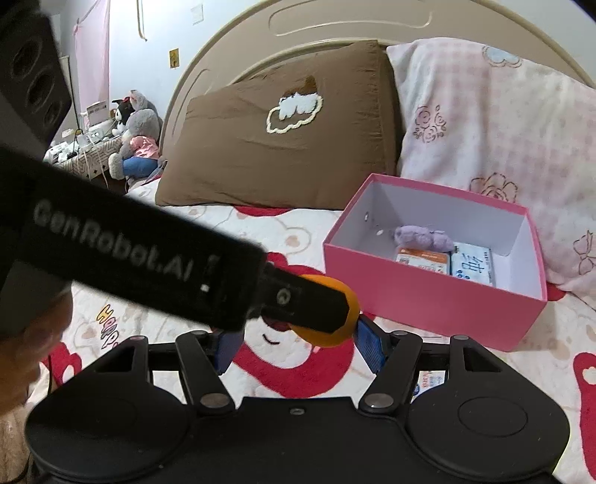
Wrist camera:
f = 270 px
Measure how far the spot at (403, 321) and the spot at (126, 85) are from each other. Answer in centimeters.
170.4 centimeters
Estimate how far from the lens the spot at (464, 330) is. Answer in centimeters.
29.5 centimeters
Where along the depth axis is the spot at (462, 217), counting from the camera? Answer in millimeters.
403 millimeters
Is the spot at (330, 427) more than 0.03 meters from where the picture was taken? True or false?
True
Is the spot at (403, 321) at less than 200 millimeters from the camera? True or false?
False
